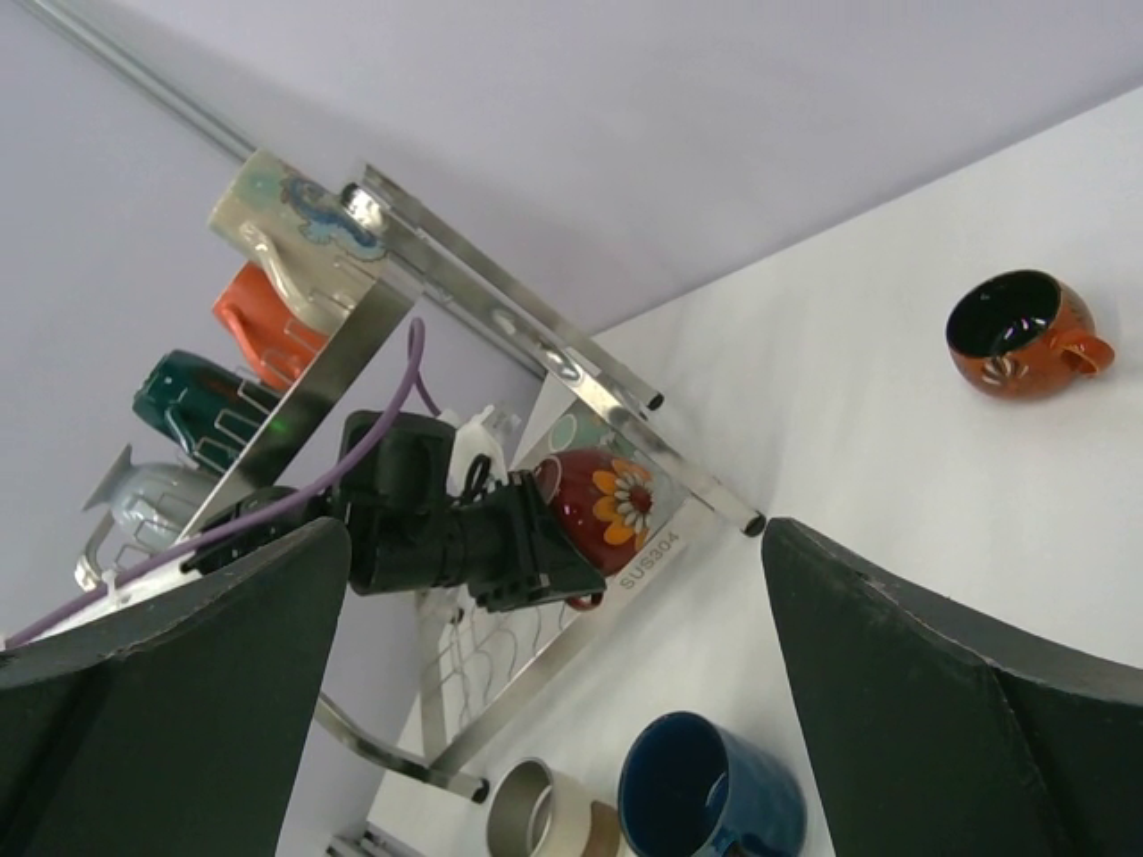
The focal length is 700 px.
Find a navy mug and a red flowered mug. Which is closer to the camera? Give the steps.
Navy mug: pixel (704, 793), depth ≈ 48.1 cm
Red flowered mug: pixel (600, 495), depth ≈ 55.7 cm
Comparison: 48.1 < 55.7
Closer: navy mug
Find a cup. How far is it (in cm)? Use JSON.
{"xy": [1038, 356], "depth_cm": 43.3}
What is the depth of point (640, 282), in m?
0.93
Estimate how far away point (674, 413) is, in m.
0.79
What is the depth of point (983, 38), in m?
0.56
